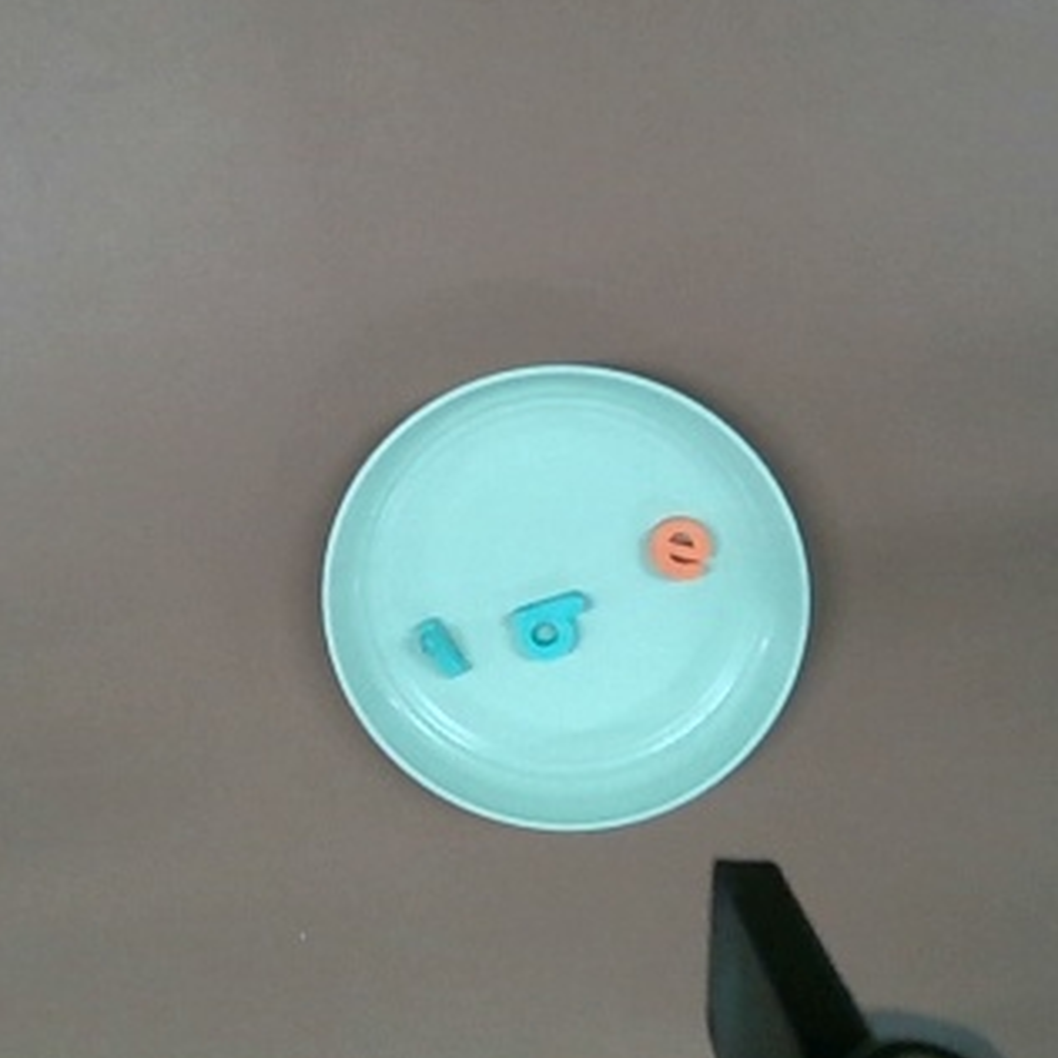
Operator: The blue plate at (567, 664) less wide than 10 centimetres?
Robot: No.
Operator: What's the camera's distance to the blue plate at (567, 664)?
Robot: 55.5 centimetres.
